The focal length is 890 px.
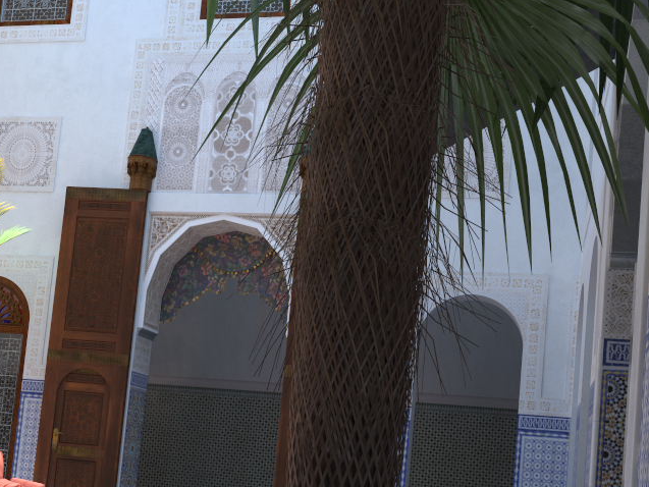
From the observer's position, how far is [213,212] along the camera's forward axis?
6088 mm

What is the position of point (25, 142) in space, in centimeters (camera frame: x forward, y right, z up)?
(657, -214, 71)

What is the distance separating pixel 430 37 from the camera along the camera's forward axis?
1089mm

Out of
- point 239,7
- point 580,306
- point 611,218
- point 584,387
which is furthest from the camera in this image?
point 239,7

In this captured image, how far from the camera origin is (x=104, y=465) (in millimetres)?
5721

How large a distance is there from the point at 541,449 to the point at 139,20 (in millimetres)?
4045

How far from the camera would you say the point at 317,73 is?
44.7 inches

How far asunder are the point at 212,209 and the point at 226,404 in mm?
2641

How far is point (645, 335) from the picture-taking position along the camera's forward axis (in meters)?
1.93

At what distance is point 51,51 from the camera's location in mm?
6712

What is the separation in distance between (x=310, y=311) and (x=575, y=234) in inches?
188

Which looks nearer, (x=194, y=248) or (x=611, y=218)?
(x=611, y=218)

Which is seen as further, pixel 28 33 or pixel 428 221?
pixel 28 33

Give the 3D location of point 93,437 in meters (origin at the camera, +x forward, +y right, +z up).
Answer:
(5.79, -1.54, -1.28)

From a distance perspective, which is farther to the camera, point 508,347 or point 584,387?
point 508,347

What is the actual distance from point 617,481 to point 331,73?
2369mm

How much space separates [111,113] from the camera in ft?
21.2

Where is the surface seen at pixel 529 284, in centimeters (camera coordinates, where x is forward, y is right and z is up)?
(551, 125, -25)

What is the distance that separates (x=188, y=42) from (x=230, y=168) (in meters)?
0.98

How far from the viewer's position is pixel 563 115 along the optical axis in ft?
7.30

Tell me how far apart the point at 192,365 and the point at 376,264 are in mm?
7496

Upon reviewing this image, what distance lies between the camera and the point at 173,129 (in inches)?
249

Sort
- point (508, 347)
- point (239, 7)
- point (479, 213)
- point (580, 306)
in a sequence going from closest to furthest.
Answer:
point (580, 306) < point (479, 213) < point (508, 347) < point (239, 7)
